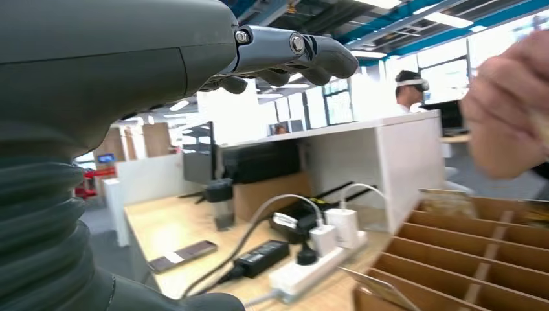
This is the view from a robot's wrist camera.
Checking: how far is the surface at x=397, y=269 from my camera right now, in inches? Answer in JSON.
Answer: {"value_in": 12.0}
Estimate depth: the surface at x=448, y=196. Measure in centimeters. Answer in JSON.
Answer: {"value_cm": 31.5}
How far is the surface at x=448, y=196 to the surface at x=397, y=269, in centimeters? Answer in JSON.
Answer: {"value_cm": 10.1}
